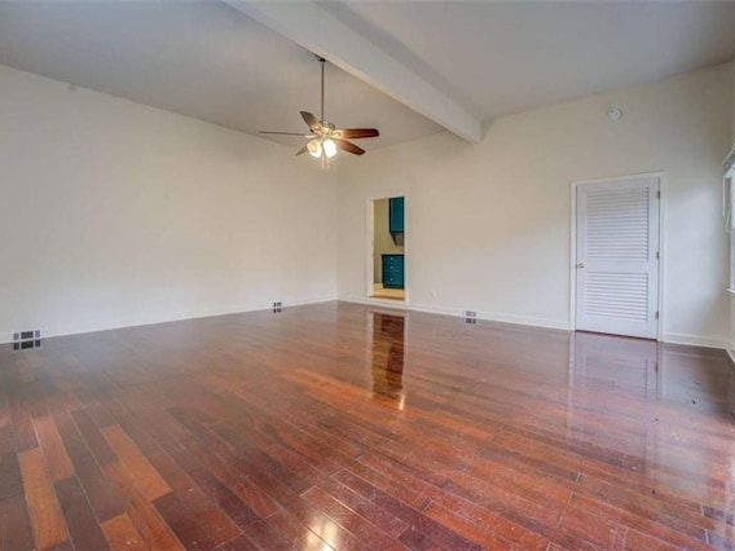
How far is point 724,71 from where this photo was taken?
162 inches

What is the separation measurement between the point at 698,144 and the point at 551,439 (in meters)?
4.23

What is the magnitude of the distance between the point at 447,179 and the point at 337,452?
538cm

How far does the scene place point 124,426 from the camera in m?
2.40

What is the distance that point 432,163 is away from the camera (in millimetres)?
6668

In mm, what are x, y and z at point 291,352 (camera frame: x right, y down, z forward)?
(-840, 853, 4135)

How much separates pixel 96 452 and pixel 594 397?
334cm

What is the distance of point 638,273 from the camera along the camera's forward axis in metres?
4.70

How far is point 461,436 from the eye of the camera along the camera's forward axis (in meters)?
2.25

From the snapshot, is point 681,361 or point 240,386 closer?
point 240,386

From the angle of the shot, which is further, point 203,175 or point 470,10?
point 203,175

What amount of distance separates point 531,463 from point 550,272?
4.01 metres

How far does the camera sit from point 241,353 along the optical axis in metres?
4.08

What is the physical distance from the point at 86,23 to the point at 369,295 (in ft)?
19.1

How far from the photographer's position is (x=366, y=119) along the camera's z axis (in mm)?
5922

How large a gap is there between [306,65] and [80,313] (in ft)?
14.4

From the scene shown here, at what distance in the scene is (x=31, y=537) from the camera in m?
1.47

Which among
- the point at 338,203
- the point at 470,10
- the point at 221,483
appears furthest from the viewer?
the point at 338,203

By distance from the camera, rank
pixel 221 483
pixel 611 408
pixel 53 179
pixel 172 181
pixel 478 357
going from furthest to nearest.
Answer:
1. pixel 172 181
2. pixel 53 179
3. pixel 478 357
4. pixel 611 408
5. pixel 221 483

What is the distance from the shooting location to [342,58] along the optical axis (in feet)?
11.5

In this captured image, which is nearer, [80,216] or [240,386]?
[240,386]

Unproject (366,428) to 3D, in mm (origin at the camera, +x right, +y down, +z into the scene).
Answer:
(-4, 974, 2365)

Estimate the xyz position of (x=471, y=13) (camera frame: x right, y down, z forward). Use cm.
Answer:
(91, -229, 325)
